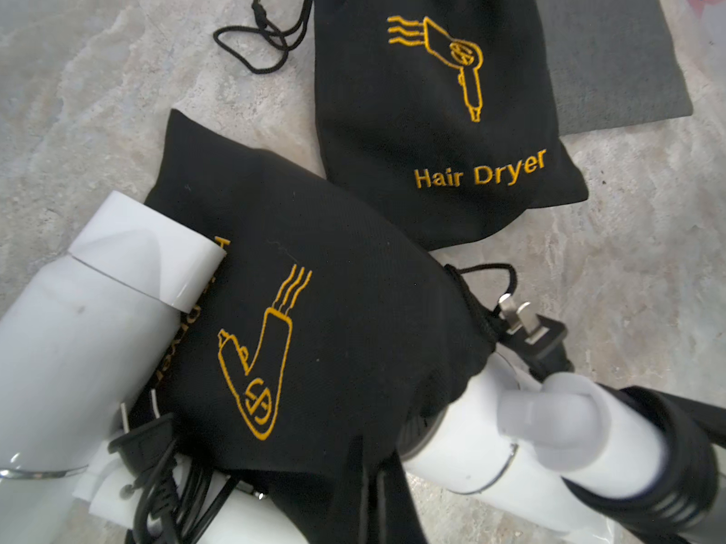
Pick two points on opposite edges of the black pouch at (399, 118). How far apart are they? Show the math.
True span ≈ 15.8 cm
Endpoints: (318, 135), (551, 88)
Apparent span = √((551 − 318)² + (135 − 88)²) = 238 px
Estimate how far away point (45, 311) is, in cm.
13.1
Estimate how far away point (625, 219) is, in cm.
30.2
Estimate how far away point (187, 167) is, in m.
0.20
